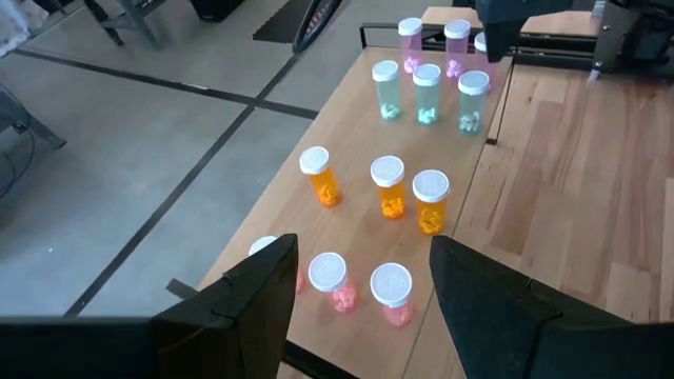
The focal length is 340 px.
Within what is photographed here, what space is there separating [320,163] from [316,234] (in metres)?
0.070

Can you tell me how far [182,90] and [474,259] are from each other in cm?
286.7

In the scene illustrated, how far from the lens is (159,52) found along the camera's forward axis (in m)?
3.020

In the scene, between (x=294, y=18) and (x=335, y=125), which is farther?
(x=294, y=18)

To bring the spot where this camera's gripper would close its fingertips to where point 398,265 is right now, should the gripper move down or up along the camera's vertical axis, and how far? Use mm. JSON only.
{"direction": "down", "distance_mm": 29}

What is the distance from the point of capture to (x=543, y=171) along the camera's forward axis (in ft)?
1.571

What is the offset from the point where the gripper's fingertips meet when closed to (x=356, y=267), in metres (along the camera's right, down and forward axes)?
(0.005, 0.046, 0.185)

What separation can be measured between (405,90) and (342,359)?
310 millimetres

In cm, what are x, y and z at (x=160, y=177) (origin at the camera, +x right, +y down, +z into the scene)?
(-106.0, -8.8, 201.4)

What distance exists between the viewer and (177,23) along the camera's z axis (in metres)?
3.300

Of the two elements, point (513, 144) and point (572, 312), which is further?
point (513, 144)

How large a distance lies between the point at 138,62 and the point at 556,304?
3.633 m

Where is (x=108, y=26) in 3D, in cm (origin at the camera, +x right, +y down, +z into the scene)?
(-217.0, -156.0, 317.7)

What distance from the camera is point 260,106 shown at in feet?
7.222

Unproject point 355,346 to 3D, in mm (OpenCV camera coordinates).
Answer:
(12, 117, 257)

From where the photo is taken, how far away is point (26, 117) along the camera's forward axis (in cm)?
238.6

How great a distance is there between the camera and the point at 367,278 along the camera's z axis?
28.7cm

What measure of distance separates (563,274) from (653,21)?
0.406 m

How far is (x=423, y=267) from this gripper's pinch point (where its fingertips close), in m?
0.186

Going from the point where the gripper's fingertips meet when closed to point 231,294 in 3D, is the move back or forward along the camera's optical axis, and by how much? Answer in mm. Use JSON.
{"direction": "back", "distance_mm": 43}

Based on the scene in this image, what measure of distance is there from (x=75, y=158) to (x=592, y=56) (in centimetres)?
284.9

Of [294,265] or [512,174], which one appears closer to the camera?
[294,265]

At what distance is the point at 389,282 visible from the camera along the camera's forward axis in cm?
21.9

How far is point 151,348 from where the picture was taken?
0.034 meters

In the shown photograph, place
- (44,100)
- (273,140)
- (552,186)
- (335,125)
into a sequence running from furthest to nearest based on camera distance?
(44,100), (273,140), (552,186), (335,125)

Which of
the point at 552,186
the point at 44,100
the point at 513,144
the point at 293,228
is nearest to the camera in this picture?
the point at 293,228

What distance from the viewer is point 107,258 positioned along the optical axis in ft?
5.672
